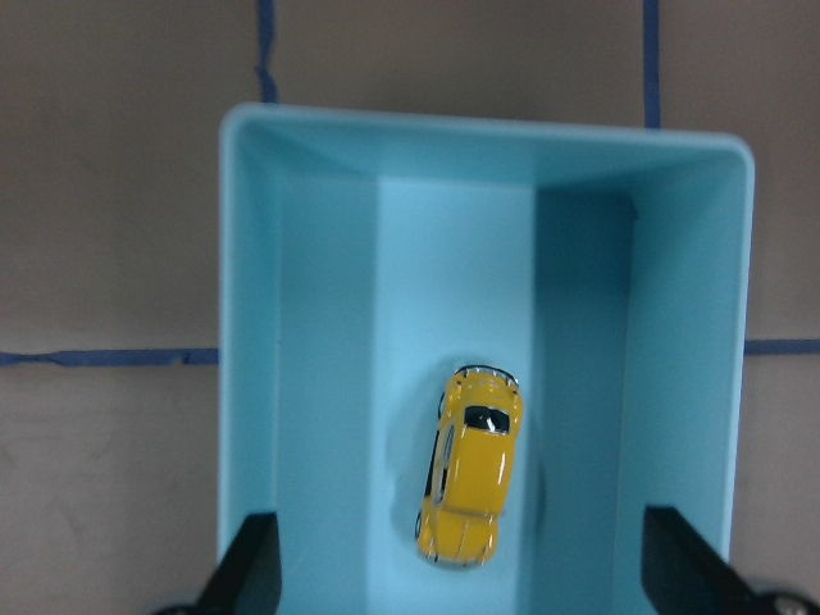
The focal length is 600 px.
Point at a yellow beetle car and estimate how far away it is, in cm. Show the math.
Location: (482, 404)
Edge pixels: (451, 562), (489, 366)
Span in the image = sqrt((489 - 451)**2 + (562 - 366)**2) = 200 px
Real span ~ 11.5 cm
Depth = focal length * real span / span in the image = 600 * 11.5 / 200 = 34.5 cm
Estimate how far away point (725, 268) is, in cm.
30.1
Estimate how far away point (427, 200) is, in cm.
36.3
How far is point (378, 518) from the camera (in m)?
0.371
